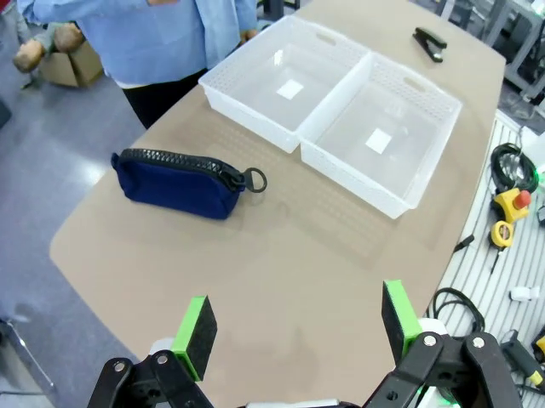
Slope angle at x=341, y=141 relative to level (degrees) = 1
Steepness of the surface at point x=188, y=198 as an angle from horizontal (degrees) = 32
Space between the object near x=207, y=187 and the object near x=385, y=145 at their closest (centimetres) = 6.5
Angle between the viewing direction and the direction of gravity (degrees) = 24
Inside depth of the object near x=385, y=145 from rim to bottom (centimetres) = 7.1
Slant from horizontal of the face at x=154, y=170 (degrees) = 88
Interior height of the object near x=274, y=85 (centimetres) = 7.3
